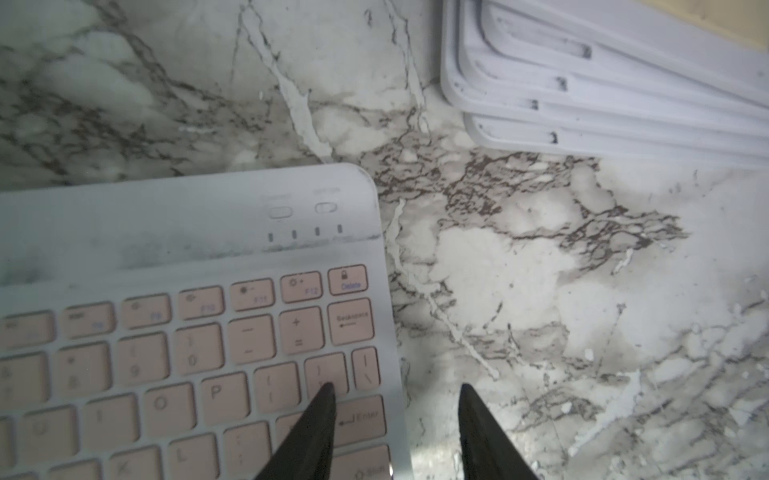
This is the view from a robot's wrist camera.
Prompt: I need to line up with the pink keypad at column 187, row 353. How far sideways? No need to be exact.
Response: Estimate: 7 cm to the left.

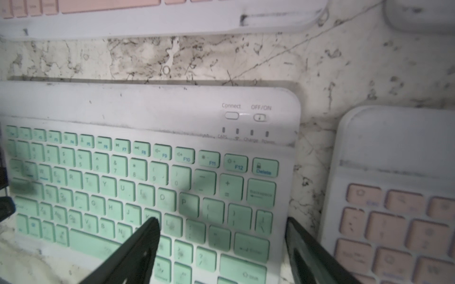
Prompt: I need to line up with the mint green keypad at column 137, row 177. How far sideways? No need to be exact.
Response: Estimate: 6 cm to the left.

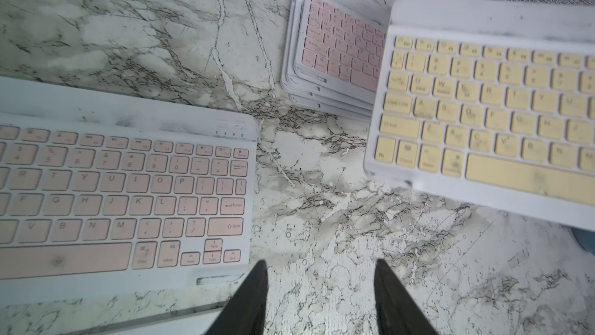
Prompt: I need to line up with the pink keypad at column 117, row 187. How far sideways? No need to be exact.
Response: Estimate: 16 cm to the left.

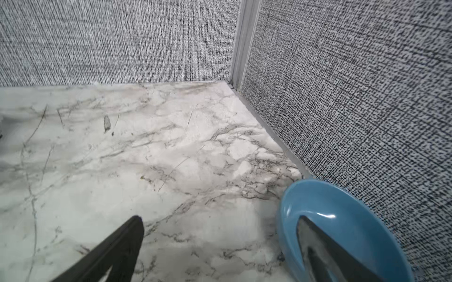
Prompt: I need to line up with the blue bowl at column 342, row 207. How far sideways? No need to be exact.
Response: Estimate: 16 cm to the right.

